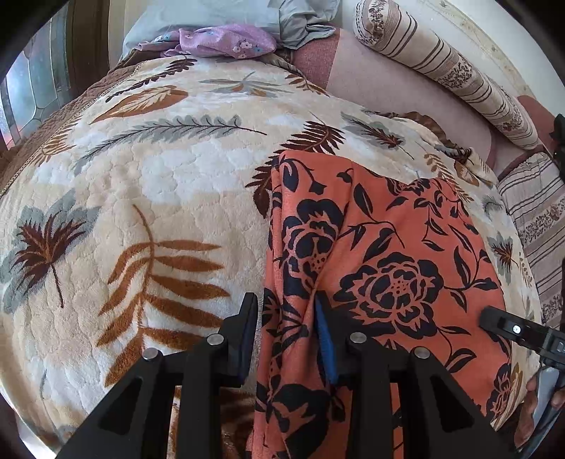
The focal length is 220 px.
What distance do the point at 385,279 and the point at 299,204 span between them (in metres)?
0.073

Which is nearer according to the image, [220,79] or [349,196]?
[349,196]

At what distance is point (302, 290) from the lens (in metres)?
0.108

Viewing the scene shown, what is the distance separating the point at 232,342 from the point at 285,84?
1.606 feet

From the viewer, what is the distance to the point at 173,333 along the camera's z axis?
10.3 centimetres

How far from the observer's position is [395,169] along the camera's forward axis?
28.2cm

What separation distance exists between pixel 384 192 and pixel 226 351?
6.51 inches

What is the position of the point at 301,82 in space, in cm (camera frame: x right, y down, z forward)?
(4.4, -36.6, 39.8)

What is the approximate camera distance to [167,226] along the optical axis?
0.486 ft

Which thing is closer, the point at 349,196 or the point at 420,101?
the point at 349,196

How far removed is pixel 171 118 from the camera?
0.228 metres

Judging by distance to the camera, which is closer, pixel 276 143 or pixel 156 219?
pixel 156 219

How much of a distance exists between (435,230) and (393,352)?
14.0 cm

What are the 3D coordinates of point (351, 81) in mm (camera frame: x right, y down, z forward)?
(175, -407, 415)

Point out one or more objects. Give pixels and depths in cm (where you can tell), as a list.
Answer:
- leaf-patterned blanket (148,198): 15.6 cm
- striped bolster (448,67)
- purple floral cloth (226,41)
- grey-blue cloth (289,18)

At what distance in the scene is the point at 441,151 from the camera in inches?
17.04

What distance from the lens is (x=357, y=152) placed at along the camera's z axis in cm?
27.5

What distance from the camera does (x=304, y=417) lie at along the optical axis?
0.236 ft
